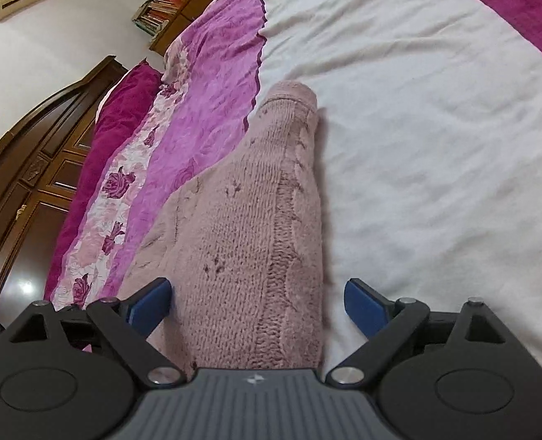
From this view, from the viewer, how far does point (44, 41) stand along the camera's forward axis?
1.40 meters

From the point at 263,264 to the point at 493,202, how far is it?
0.345ft

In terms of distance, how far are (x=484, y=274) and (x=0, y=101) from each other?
1.92 metres

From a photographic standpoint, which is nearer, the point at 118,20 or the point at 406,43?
the point at 406,43

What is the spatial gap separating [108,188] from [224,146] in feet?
2.04

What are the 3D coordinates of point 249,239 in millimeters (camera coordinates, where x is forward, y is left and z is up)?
(145, 10, -9)

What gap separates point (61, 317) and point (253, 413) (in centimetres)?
6.4

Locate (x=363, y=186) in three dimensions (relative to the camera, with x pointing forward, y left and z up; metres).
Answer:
(0.182, -0.056, 0.020)

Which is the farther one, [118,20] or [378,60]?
[118,20]

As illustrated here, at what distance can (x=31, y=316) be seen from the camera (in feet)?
0.22

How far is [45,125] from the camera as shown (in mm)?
1243

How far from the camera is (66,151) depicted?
1242mm

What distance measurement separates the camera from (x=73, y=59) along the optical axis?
5.122 feet

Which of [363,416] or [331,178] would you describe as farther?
[331,178]

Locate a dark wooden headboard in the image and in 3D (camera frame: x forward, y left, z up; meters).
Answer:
(7, 199), at (0.989, 1.142, 0.079)

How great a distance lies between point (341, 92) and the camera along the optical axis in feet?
0.82

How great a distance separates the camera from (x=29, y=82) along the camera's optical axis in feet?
4.12

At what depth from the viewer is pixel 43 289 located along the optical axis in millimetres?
901
